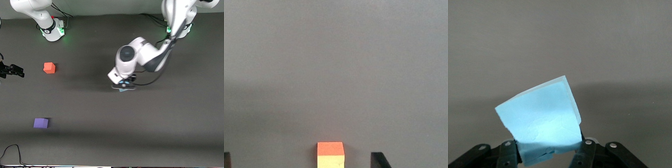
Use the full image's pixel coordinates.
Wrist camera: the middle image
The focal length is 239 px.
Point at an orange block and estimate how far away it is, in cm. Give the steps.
Pixel: (330, 161)
Edge pixels: (317, 161), (345, 161)
Apparent size = 345 - 317 = 28 px
Physical size ~ 6.2 cm
Depth = focal length * physical size / apparent size = 239 * 6.2 / 28 = 52.9 cm
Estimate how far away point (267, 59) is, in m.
0.54
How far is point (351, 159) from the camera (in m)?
0.59
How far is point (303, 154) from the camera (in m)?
0.59
